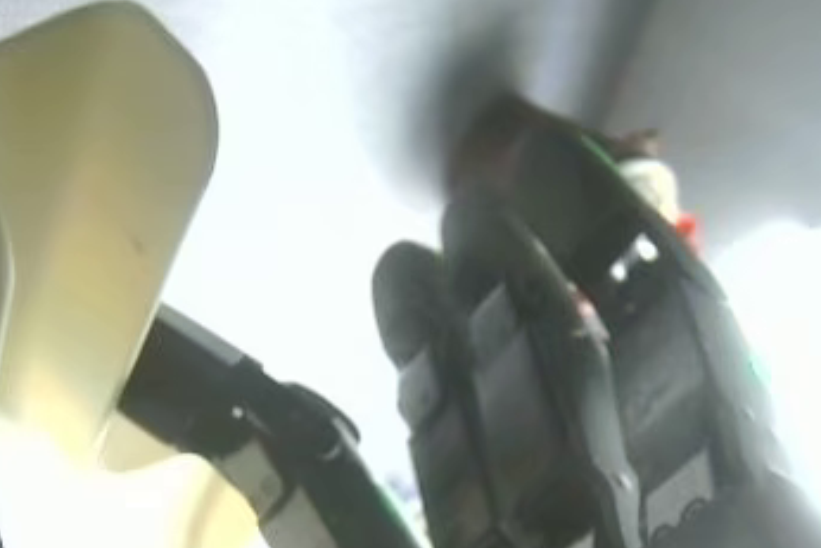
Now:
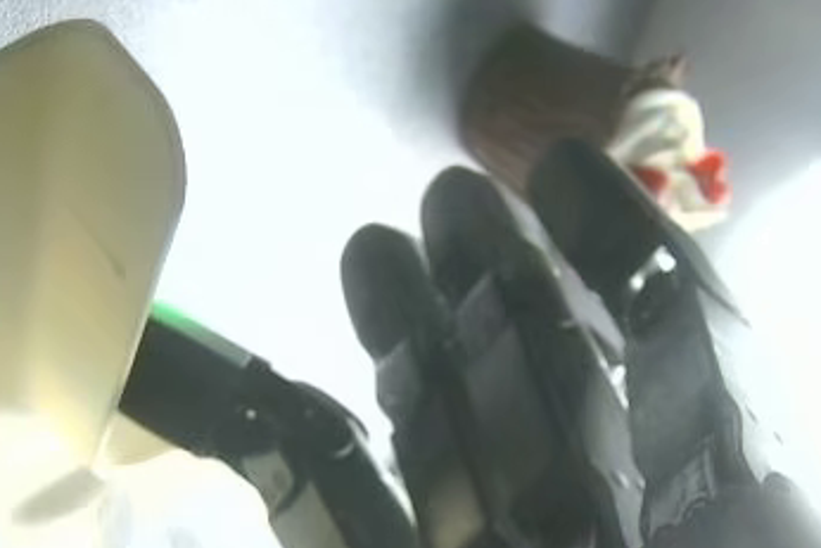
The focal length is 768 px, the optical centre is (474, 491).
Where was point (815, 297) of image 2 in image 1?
[777, 345]
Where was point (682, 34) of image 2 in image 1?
[650, 104]
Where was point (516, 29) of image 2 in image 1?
[502, 100]
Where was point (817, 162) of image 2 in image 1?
[779, 222]
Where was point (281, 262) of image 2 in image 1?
[283, 315]
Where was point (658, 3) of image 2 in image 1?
[627, 75]
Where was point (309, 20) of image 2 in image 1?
[321, 95]
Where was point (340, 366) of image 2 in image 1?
hidden
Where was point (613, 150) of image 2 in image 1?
hidden
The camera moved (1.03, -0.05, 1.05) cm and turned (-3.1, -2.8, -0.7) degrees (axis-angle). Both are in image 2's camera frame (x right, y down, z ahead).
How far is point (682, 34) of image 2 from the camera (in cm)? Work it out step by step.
In image 1: (650, 104)
Lens distortion: small
Corrected for the turn = (650, 104) rotated by (3.1, 2.8, 0.7) degrees = (701, 47)
Shift in x = 701 - 682 = 19 px
Pixels from centre = 701 - 474 = 227 px
Depth = (focal length * move right - pixels from centre * move ahead) / shift = (768 * 1.03 - 227 * 1.05) / 19 = (791.04 - 238.35) / 19 = 552.69 / 19 = 29.1 cm
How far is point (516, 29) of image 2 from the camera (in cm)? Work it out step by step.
In image 1: (502, 100)
Lens distortion: small
Corrected for the turn = (502, 100) rotated by (3.1, 2.8, 0.7) degrees = (546, 45)
Shift in x = 546 - 516 = 30 px
Pixels from centre = 546 - 474 = 72 px
Depth = (focal length * move right - pixels from centre * move ahead) / shift = (768 * 1.03 - 72 * 1.05) / 30 = (791.04 - 75.6) / 30 = 715.44 / 30 = 23.8 cm
